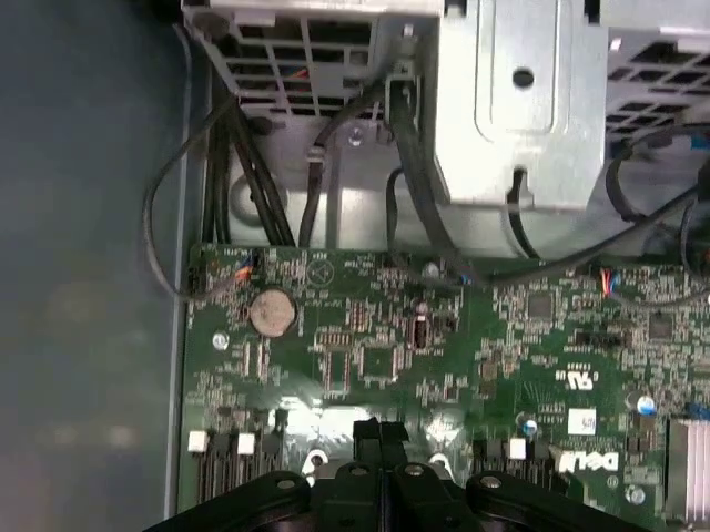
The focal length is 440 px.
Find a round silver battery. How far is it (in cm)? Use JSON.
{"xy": [272, 314], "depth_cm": 19.8}
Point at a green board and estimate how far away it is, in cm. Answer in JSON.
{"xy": [366, 359], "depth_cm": 20.5}
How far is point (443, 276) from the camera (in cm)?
20.6
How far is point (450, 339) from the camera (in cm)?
20.6
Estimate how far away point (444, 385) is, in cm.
20.5
